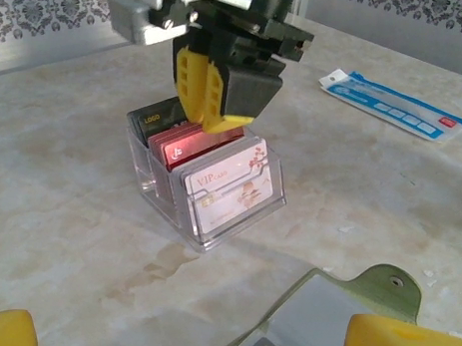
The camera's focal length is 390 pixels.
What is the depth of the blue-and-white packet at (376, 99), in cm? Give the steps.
Real span ~ 19.1 cm
Edges: (324, 77), (457, 134)
Span in the image = sqrt((457 - 324)**2 + (134 - 77)**2) = 145 px
Distance from the camera = focal length * real span / span in the image = 390 * 19.1 / 145 = 51.4 cm
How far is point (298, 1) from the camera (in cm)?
87.0
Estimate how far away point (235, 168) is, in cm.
33.1
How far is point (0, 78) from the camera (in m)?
0.56
